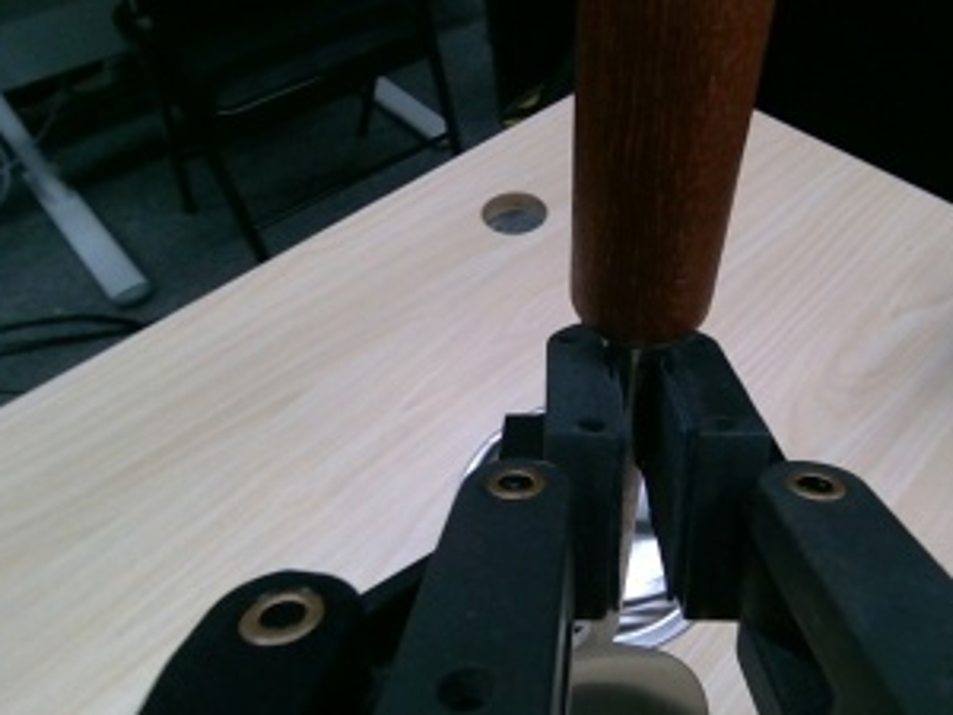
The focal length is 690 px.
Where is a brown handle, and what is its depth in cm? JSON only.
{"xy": [668, 52], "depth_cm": 7.1}
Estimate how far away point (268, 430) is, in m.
0.398
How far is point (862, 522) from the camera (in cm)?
7.0
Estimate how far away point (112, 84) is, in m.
1.753
